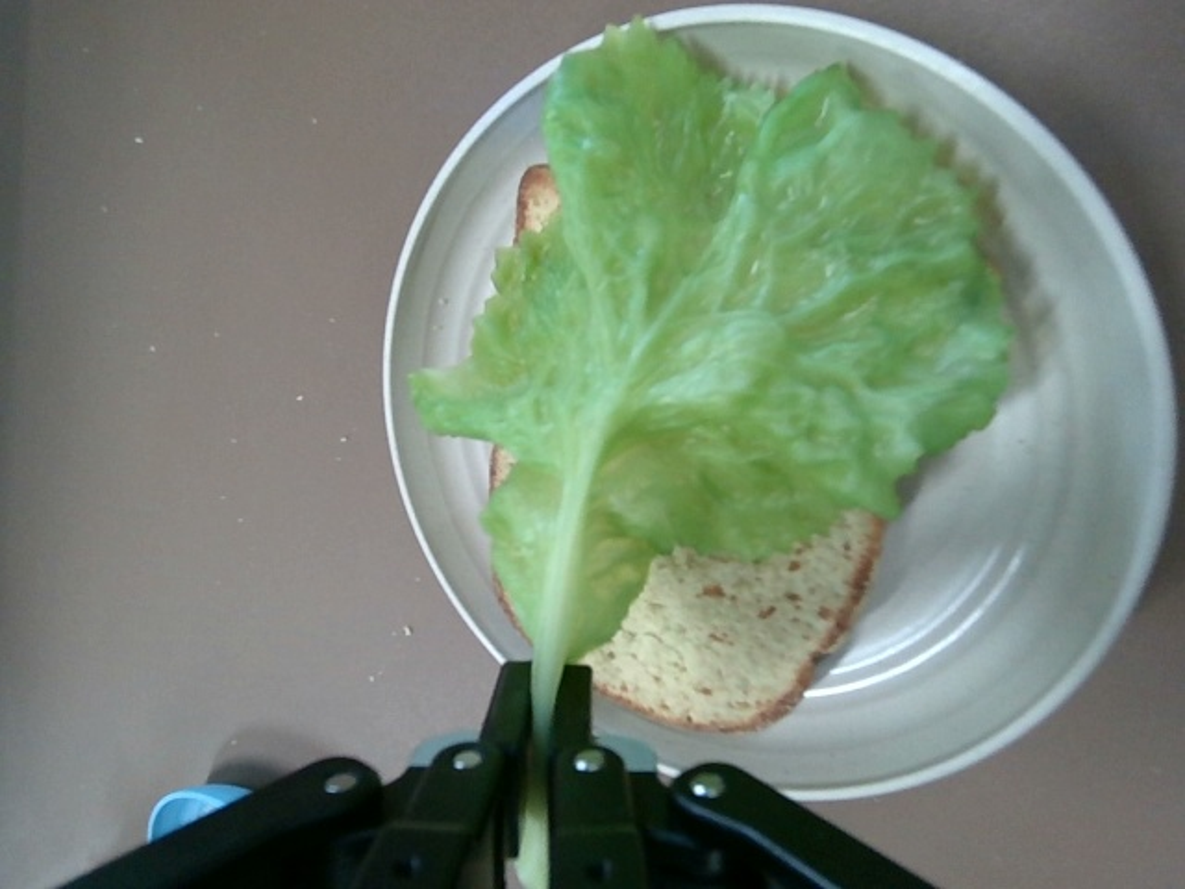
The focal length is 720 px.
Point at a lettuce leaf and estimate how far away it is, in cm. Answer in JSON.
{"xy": [750, 319], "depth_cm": 14.5}
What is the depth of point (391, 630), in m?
0.301
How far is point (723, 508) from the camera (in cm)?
15.8
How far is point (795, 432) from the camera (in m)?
0.147
